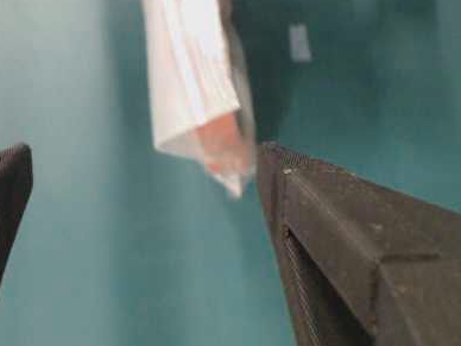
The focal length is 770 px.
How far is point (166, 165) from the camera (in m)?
0.388
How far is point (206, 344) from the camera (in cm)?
36.6
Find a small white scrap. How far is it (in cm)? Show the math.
Position in the image: (298, 43)
Endpoints: (295, 24), (302, 62)
Apparent span = √((302 - 295)² + (62 - 24)²) = 39 px
Actual span ≈ 2.1 cm
Depth = focal length · actual span / apparent span = 770 · 2.1 / 39 = 41.5 cm
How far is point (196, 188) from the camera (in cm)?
38.3
